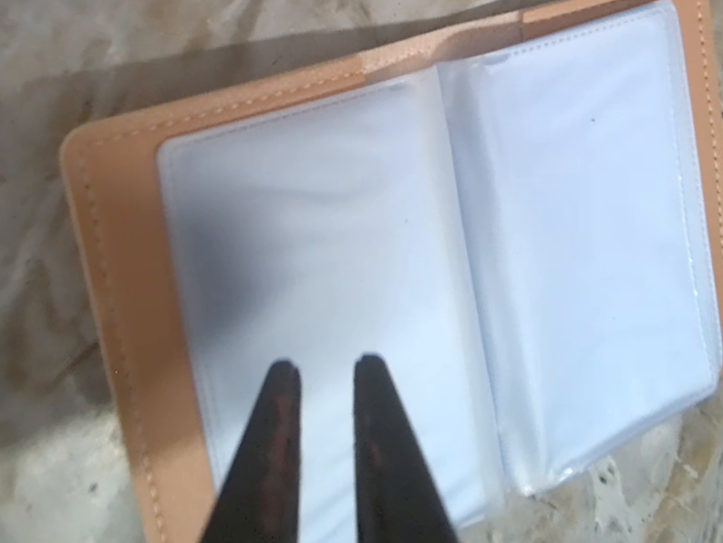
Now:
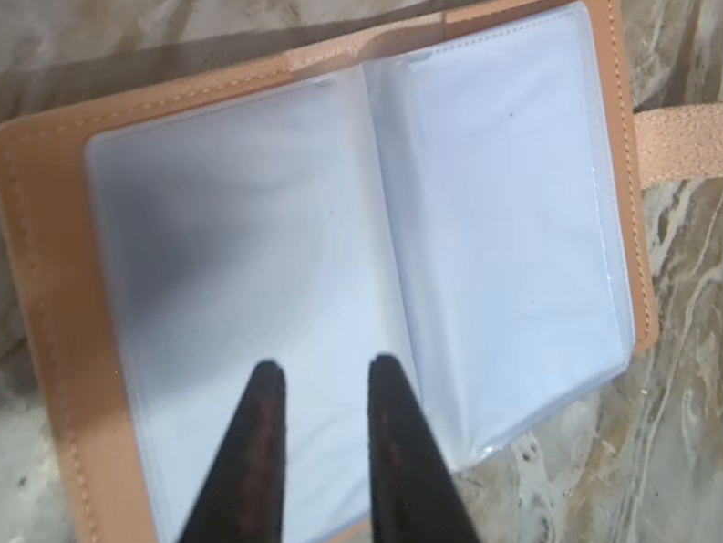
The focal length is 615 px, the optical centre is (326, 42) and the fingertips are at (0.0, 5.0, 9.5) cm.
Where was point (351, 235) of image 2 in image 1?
[425, 246]
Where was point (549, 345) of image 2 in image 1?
[630, 364]
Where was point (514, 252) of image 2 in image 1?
[595, 265]
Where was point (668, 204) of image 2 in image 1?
out of view
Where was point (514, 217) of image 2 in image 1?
[596, 228]
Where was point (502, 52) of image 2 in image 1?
[584, 53]
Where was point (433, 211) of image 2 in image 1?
[509, 221]
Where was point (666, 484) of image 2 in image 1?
out of view
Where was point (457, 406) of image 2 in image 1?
[533, 427]
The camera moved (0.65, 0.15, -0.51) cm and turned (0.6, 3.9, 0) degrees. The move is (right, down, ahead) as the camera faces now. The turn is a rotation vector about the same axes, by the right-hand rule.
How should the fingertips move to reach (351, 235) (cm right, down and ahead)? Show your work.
Same point in image 1: (425, 246)
Lens distortion: small
Without the rotation = (425, 246) rotated by (-0.6, -3.9, 0) degrees = (383, 251)
Disparity in x = 383 - 351 = 32 px
Pixels from centre = 383 - 326 = 57 px
Depth = (focal length · move right - pixels from centre · move ahead) / disparity = (615 · 0.65 - 57 · (-0.51)) / 32 = (399.75 - (-29.07)) / 32 = 428.82 / 32 = 13.4 cm
Right of the camera ≈ 0.5 cm
Down from the camera ≈ 3.9 cm
From the fingertips = (right, down, depth) - fingertips = (0.5, 3.9, 13.4) - (0.0, 5.0, 9.5) = (0.5, -1.1, 3.9) cm
If I closed now, would that point be between the fingertips? no
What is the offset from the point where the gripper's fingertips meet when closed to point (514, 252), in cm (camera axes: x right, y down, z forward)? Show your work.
Same point in image 1: (595, 265)
Lens distortion: small
Without the rotation = (595, 265) rotated by (-0.6, -3.9, 0) degrees = (547, 266)
Disparity in x = 547 - 514 = 33 px
Pixels from centre = 547 - 326 = 221 px
Depth = (focal length · move right - pixels from centre · move ahead) / disparity = (615 · 0.65 - 221 · (-0.51)) / 33 = (399.75 - (-112.71)) / 33 = 512.46 / 33 = 15.5 cm
Right of the camera ≈ 4.7 cm
Down from the camera ≈ 4.9 cm
From the fingertips = (right, down, depth) - fingertips = (4.7, 4.9, 15.5) - (0.0, 5.0, 9.5) = (4.7, -0.1, 6.0) cm
If I closed now, would that point be between the fingertips? no
